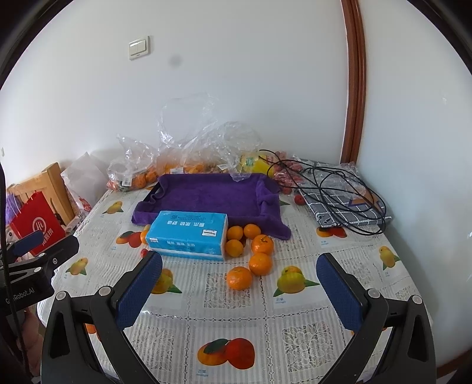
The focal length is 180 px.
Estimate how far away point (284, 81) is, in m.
0.525
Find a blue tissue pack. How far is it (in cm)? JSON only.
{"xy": [191, 235], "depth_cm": 32.0}
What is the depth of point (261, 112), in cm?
59.4
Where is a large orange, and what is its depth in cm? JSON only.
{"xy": [238, 278], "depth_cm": 27.8}
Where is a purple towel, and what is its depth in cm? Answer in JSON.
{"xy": [250, 200], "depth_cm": 49.3}
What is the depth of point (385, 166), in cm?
44.7
